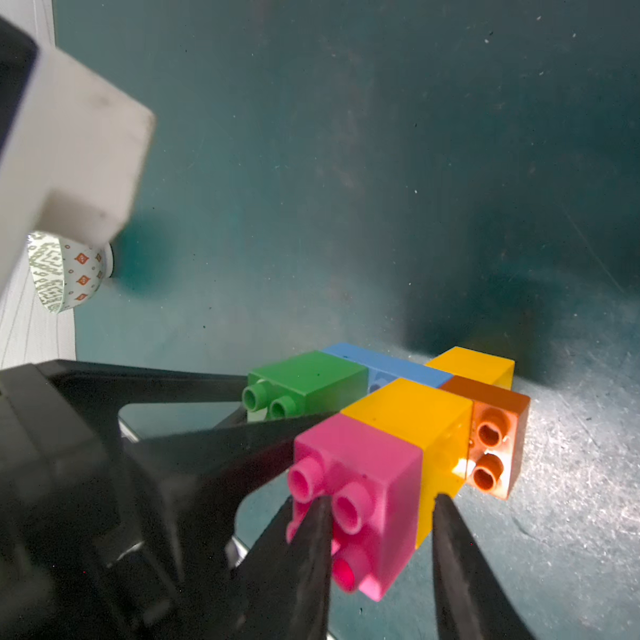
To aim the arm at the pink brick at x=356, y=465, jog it 0.5cm left and 1.6cm up.
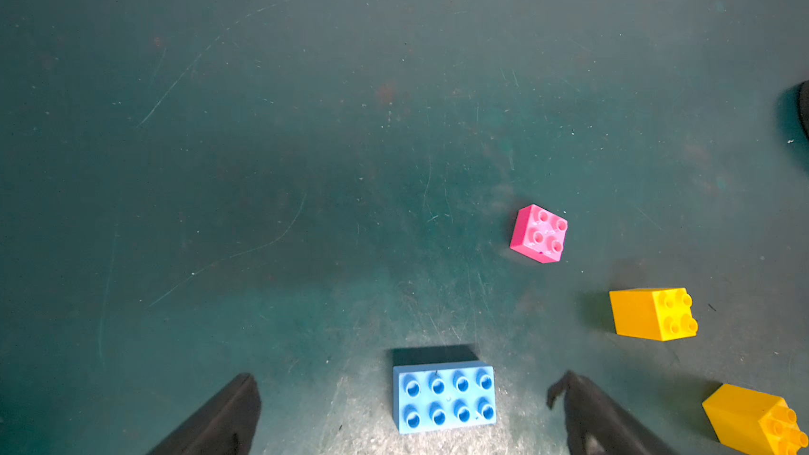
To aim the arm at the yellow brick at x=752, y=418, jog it 24.4cm right and 13.6cm down.
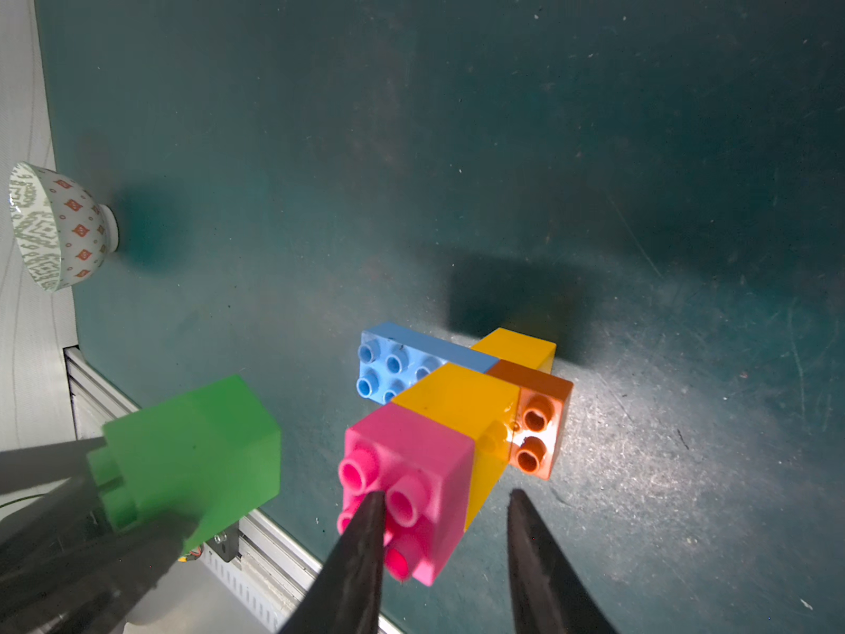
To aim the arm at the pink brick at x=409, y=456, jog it 0.7cm left and 1.7cm up.
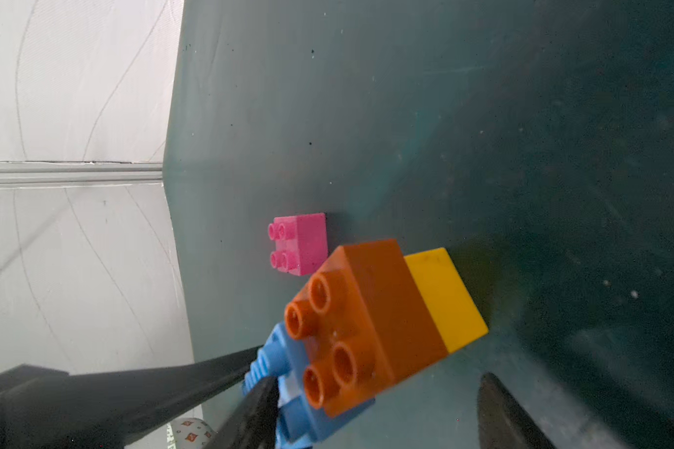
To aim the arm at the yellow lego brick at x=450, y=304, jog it 2.8cm right and 0.9cm up.
